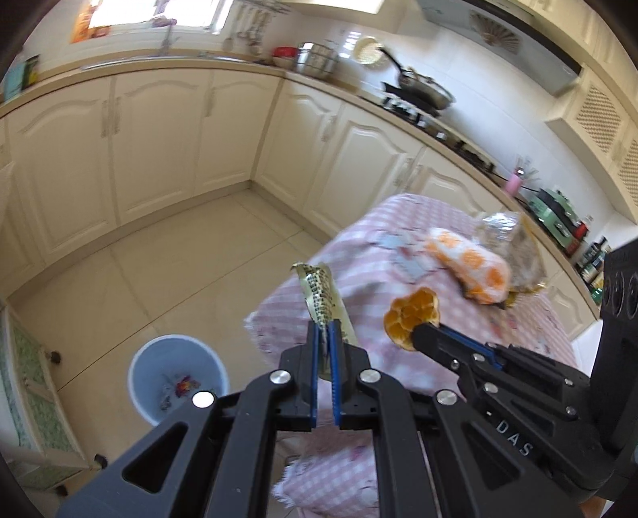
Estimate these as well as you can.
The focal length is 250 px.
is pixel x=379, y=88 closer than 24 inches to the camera No.
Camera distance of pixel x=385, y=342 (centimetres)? 20.2 centimetres.
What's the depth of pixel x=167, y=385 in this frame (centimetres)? 53.9 centimetres.
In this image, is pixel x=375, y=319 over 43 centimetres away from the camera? No.
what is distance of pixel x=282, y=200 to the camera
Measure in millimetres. 1398 millimetres.
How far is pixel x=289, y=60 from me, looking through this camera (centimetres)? 127.8 centimetres.
